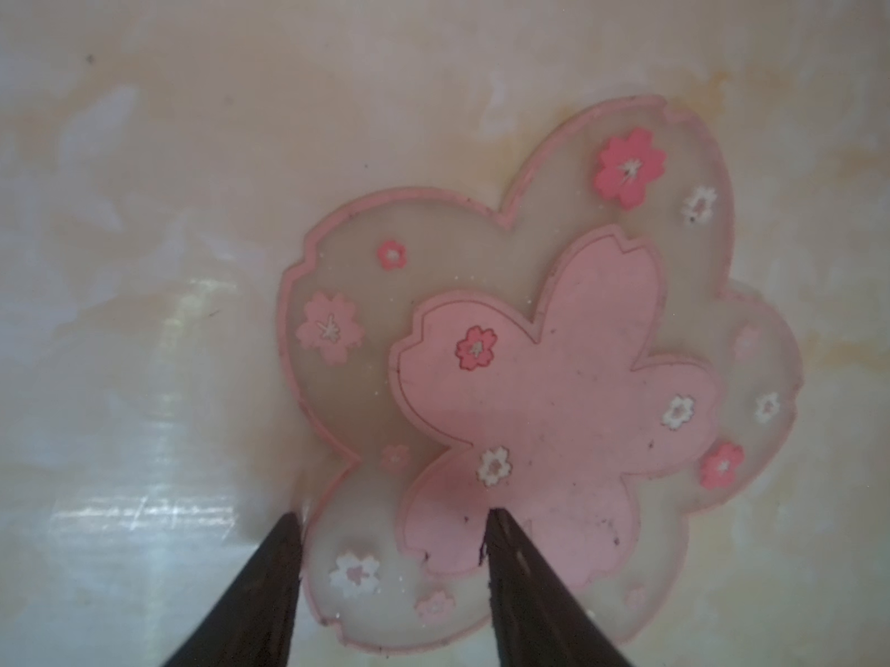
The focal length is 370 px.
### Which direction and how far sideways to align the fingertips with the translucent pink flower-shaped coaster seen at (530, 359)?
Right by 3.8 cm

### vertical offset of the translucent pink flower-shaped coaster seen at (530, 359) from the tool axis in the tool frame?
Up by 3.4 cm

### I need the approach-axis distance from the fingertips to the translucent pink flower-shaped coaster seen at (530, 359).
2.2 cm

